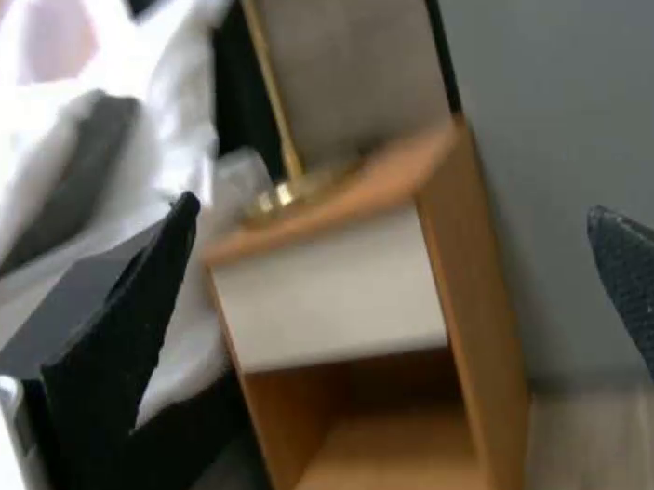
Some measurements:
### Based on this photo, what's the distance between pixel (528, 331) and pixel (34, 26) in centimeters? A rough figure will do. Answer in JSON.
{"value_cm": 128}

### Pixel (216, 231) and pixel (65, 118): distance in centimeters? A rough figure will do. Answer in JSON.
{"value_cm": 25}

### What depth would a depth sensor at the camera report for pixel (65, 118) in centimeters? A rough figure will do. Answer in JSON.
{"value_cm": 66}

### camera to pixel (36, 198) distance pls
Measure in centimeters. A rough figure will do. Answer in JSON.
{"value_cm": 62}

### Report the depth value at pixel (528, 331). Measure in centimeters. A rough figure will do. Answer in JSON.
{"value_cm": 83}

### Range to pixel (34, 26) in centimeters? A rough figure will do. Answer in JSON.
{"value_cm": 117}

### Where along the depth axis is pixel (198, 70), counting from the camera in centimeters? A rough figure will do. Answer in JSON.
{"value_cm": 87}

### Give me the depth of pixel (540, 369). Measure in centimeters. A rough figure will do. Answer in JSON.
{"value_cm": 84}

